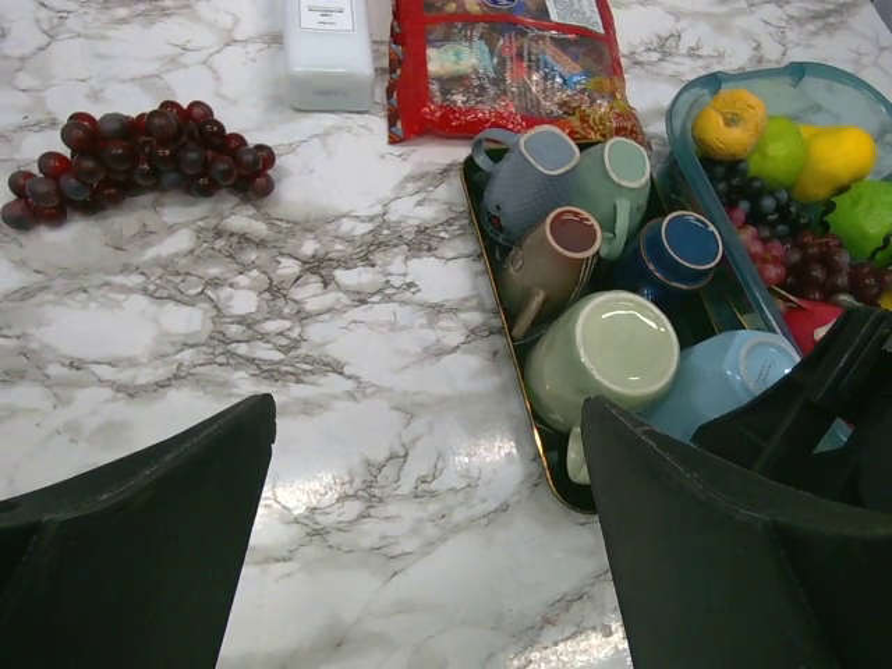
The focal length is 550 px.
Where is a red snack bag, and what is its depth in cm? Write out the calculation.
Pixel: (502, 63)
Endpoints: (389, 71), (621, 70)
Span in the image = √((621 − 389)² + (71 − 70)²) = 232 px
True span ≈ 22.5 cm
Depth = focal length × true span / span in the image = 550 × 22.5 / 232 = 53.3 cm
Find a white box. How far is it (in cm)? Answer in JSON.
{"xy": [328, 49], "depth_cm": 45.7}
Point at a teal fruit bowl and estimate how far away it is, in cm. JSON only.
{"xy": [693, 138], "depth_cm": 47.9}
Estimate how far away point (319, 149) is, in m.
0.474
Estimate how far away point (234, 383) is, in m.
0.391
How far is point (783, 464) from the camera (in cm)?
24.7
